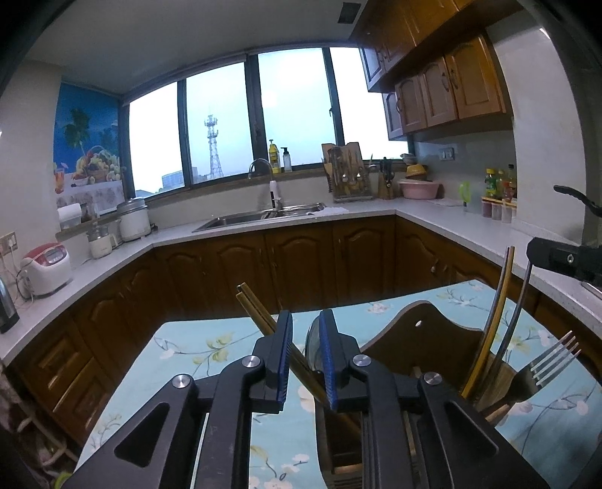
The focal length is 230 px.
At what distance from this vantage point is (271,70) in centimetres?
145.6

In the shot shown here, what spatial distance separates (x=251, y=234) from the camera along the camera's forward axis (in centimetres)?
120.1

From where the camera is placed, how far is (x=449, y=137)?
1189 millimetres

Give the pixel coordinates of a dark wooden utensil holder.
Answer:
[421, 334]

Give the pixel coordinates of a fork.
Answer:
[549,357]

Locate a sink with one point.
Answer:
(263,216)

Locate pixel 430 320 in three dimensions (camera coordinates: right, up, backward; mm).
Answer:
(99, -48, -159)

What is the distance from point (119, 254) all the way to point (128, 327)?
0.457 m

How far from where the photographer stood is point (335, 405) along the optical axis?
66 millimetres

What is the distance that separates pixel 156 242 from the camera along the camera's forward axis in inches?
46.19

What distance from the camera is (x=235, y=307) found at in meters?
1.347

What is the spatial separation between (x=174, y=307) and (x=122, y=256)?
48.6 centimetres

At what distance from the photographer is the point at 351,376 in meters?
0.075

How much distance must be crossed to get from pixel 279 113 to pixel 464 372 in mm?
1947

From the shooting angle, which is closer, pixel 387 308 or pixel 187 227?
pixel 387 308

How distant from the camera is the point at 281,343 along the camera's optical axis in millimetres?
93

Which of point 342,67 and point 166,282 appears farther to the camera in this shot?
point 342,67

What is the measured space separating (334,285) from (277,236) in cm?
43.4

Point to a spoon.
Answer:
(313, 348)

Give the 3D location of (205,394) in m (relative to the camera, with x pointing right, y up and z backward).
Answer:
(-0.033, -0.046, -0.064)

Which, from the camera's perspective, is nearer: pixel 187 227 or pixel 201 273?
pixel 201 273
